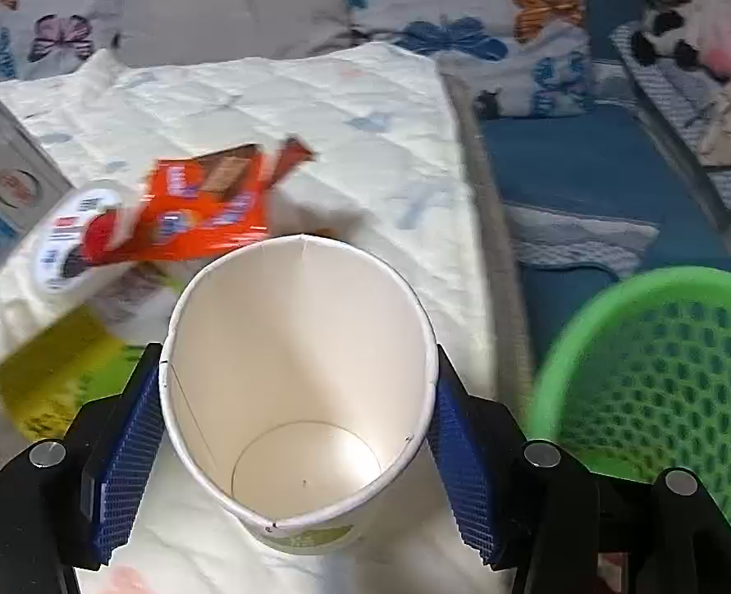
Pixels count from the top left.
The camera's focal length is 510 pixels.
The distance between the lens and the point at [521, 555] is 72 millimetres.
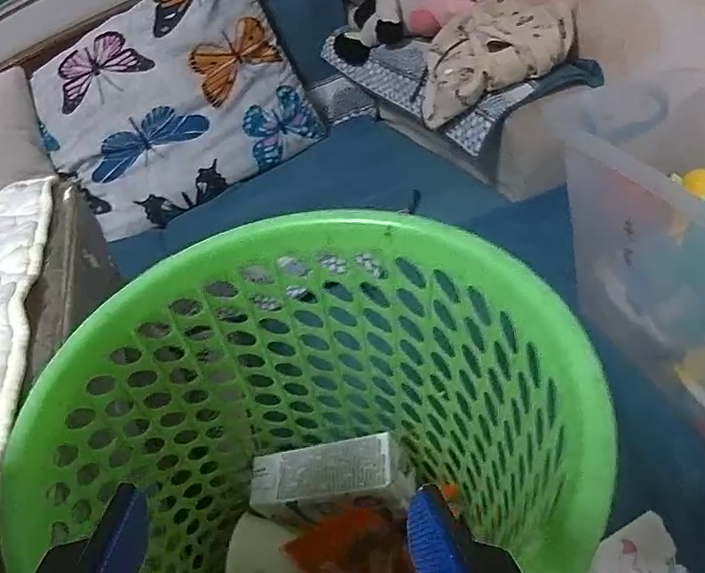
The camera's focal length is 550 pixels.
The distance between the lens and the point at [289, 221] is 316 millimetres.
